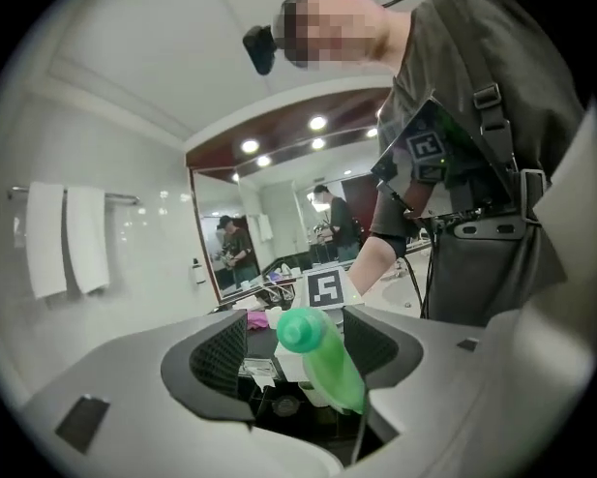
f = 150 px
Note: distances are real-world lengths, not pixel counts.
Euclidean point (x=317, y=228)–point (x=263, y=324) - 75.6 in.
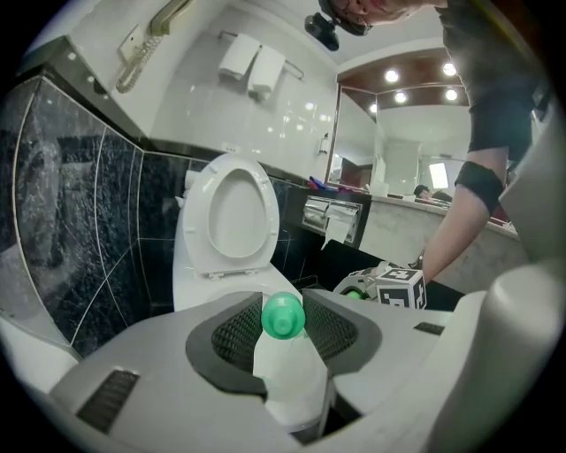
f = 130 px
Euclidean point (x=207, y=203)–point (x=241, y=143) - 17.3 in.
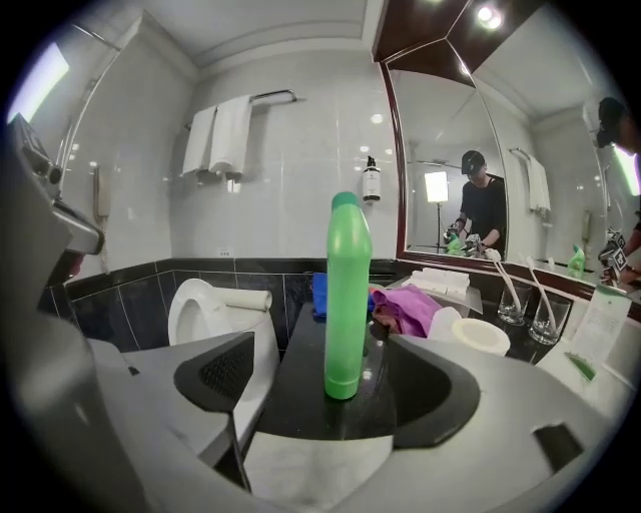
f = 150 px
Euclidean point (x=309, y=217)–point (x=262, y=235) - 8.2 in.
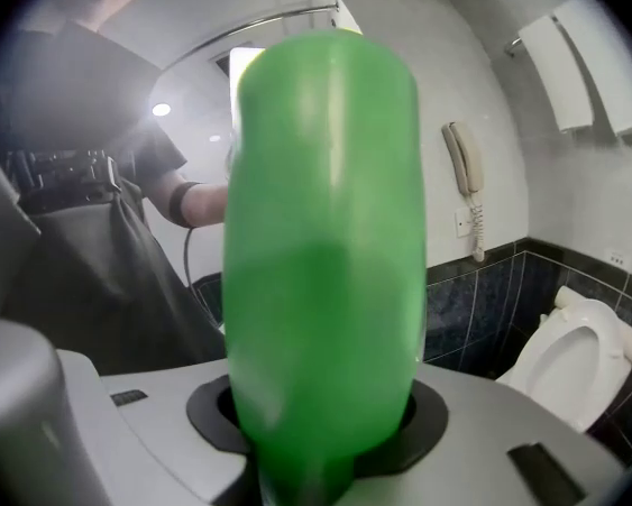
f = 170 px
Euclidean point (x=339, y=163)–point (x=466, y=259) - 26.5 in.
